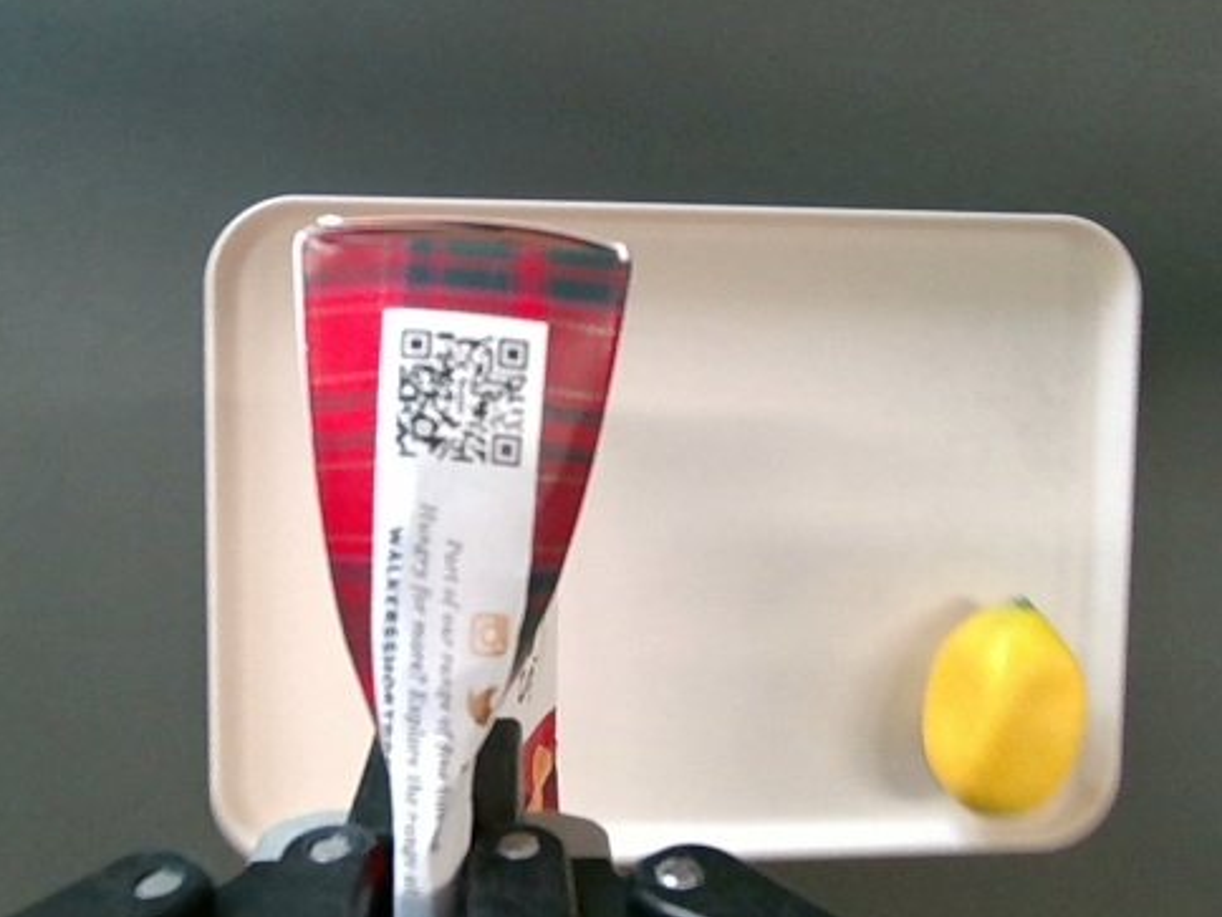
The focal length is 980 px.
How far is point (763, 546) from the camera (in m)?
0.405
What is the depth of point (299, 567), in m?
0.393
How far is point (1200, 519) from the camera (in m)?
0.415
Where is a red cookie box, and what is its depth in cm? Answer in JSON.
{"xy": [455, 509], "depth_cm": 11.5}
